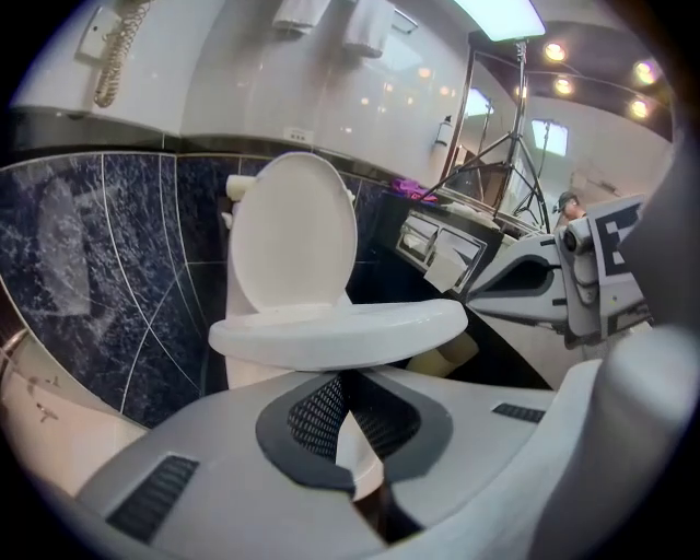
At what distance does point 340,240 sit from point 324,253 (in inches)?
2.51

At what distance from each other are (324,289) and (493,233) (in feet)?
1.667

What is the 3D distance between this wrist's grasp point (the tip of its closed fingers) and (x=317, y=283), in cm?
41.2

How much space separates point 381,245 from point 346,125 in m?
0.525

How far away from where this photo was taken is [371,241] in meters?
0.824

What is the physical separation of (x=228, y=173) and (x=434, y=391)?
2.279 ft

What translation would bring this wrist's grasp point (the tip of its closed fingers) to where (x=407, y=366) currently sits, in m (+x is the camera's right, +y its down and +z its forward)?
(0.307, 0.414, 0.660)

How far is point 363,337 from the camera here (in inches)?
3.43

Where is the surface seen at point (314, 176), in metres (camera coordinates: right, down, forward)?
(-0.086, -0.270, 0.397)

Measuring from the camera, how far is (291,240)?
0.432m

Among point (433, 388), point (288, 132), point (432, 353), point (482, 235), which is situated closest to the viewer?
point (433, 388)

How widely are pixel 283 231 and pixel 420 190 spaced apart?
60.1 centimetres

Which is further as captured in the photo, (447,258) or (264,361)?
(447,258)

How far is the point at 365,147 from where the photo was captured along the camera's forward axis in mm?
554

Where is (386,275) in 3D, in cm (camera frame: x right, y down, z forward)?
(24.7, -1.5, 100.8)

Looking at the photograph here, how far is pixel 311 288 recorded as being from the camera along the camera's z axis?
0.502m

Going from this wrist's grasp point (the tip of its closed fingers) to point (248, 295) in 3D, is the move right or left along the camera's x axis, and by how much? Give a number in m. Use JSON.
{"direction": "left", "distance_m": 0.276}

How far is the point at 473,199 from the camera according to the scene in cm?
73.8

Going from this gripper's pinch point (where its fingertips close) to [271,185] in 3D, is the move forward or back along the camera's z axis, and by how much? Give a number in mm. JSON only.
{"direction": "forward", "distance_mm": 248}

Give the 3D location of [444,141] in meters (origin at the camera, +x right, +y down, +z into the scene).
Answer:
(0.461, -0.642, 0.581)

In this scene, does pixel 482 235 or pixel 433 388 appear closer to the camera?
pixel 433 388

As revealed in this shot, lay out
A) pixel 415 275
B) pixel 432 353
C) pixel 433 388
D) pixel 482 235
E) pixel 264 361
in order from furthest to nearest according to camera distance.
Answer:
pixel 415 275 > pixel 432 353 > pixel 482 235 > pixel 264 361 > pixel 433 388

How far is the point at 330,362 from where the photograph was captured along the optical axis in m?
0.088

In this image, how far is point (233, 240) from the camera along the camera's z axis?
0.353m

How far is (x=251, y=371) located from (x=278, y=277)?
252 mm

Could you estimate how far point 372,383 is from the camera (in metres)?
0.081

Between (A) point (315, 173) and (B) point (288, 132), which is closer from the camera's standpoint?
(A) point (315, 173)
